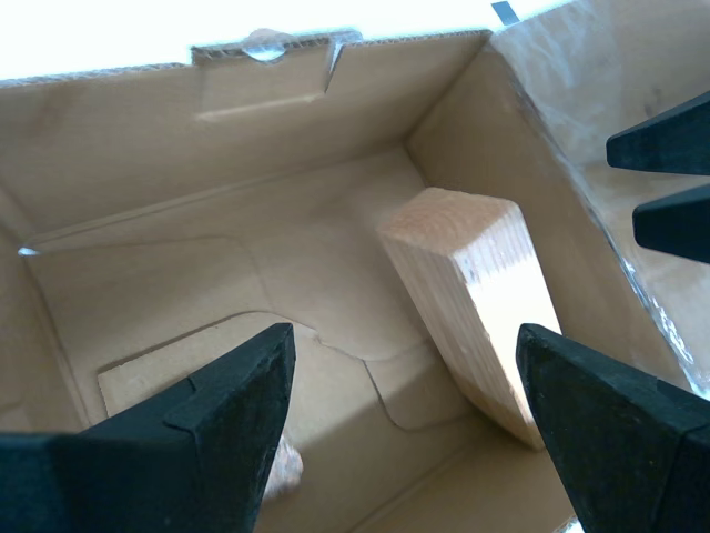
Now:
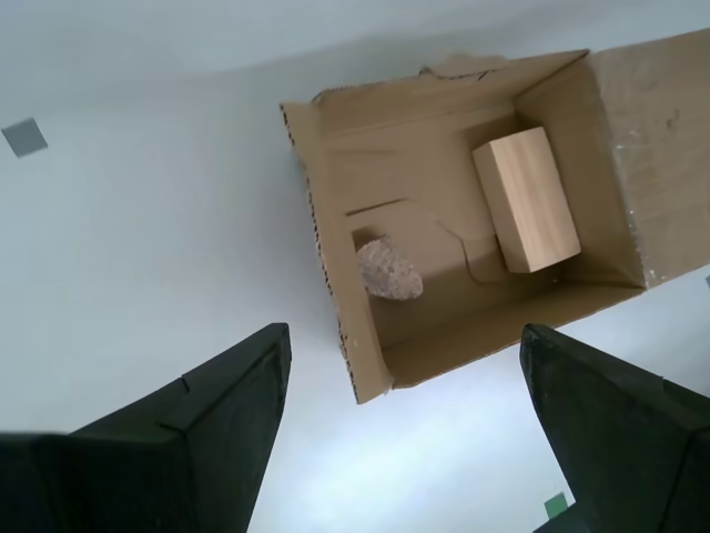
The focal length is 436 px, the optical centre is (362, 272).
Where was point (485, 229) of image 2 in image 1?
[405, 335]
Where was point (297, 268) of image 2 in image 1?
hidden
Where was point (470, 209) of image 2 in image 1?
[370, 308]
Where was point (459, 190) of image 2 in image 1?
[346, 281]
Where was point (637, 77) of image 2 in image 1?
[575, 52]
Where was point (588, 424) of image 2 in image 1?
on the gripper
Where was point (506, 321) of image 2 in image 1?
[465, 509]
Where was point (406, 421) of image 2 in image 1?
out of view
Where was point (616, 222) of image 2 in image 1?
[607, 289]
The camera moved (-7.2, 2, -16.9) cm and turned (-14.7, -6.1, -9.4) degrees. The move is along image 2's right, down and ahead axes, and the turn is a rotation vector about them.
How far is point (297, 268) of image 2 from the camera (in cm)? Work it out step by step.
In image 1: hidden, so can't triangulate
Depth by eye ≈ 38.8 cm
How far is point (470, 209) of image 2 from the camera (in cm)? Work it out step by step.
In image 1: (370, 308)
Lens distortion: small
Corrected for the turn = (370, 308) rotated by (14.7, 6.1, 9.4) degrees = (420, 200)
Shift in x = 420 − 470 = -50 px
Pixels from centre = 420 − 362 = 58 px
Depth = (focal length × move right − pixels from centre × move ahead) / shift = (436 × (-7.2) − 58 × (-16.9)) / (-50) = (-3139.2 − (-980.2)) / (-50) = -2159 / (-50) = 43.2 cm
